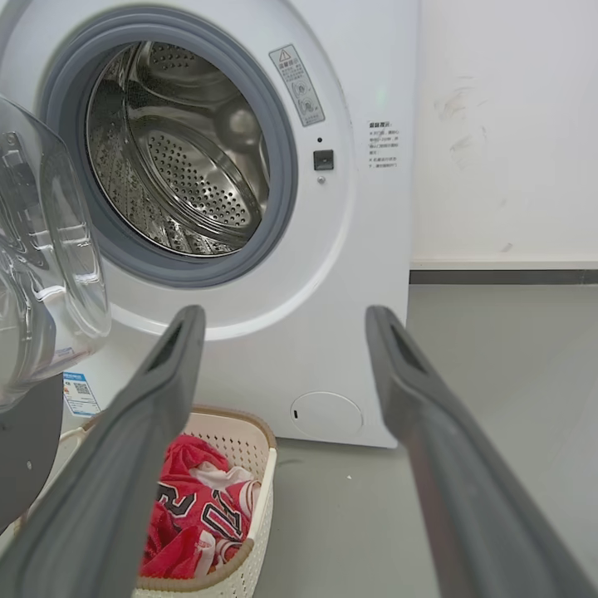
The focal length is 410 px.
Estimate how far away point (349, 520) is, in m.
0.587
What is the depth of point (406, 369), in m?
0.087
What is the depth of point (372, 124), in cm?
41.3
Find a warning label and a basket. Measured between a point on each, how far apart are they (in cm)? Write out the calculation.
Warning label: at (286, 56), depth ≈ 41.6 cm
Basket: at (234, 430), depth ≈ 59.8 cm
Difference in the image plane ≈ 44.8 cm
Depth difference = 59.8 - 41.6 = 18.2 cm
Distance = sqrt(difference in the image plane^2 + depth difference^2) = sqrt(44.8^2 + 18.2^2) = 48.4 cm
